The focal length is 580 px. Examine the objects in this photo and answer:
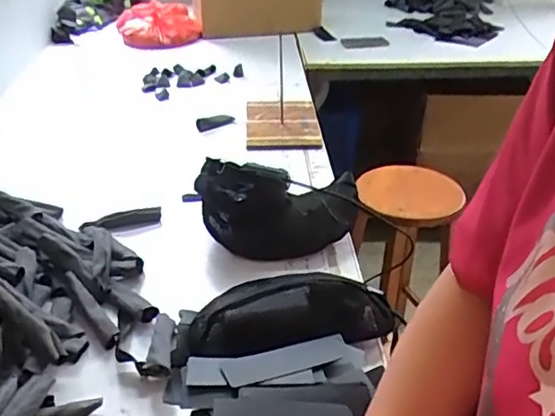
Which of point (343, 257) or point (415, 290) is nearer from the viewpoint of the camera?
point (343, 257)

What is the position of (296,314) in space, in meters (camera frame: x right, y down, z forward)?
(0.028, 0.155, 0.847)

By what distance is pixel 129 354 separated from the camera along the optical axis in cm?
81.2

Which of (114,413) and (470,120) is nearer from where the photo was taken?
(114,413)

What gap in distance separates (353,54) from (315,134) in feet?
2.582

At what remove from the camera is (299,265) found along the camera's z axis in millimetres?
1006

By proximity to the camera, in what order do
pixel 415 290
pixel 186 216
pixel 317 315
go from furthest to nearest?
pixel 415 290, pixel 186 216, pixel 317 315

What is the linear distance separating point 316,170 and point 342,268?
1.206 feet

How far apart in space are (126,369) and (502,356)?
0.610 metres

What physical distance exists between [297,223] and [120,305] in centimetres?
33.5

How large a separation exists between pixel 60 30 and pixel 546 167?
7.062 ft

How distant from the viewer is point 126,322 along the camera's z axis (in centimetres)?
85.5

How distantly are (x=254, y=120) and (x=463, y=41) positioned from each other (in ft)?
3.635

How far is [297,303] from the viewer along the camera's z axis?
2.760 feet

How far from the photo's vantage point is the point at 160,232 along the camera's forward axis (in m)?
1.131

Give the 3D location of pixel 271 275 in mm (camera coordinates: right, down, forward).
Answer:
(-9, 110, 950)

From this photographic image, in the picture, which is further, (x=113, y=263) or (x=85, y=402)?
(x=113, y=263)

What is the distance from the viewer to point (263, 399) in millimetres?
673

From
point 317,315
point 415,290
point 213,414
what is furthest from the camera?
point 415,290

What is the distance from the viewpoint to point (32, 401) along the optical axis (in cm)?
69.9

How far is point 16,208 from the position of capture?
3.455ft

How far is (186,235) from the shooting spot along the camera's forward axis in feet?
3.850

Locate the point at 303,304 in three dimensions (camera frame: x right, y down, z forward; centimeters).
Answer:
(3.7, 13.9, 84.4)
